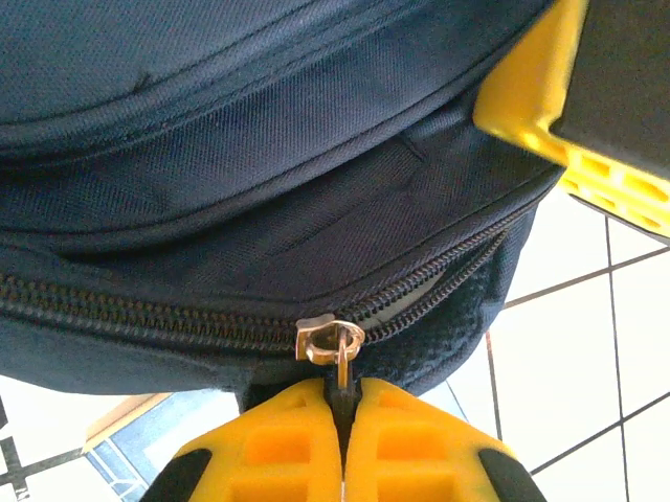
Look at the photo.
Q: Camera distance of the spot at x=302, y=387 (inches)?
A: 3.4in.
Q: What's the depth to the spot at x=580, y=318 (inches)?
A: 9.4in.
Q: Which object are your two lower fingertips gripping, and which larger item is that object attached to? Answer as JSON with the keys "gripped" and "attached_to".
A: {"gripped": "zipper pull", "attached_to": "dark fabric bag"}
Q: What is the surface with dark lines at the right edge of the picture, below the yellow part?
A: White tiles
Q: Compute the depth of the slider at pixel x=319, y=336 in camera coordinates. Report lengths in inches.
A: 3.6in.
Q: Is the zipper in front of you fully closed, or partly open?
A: Partly open
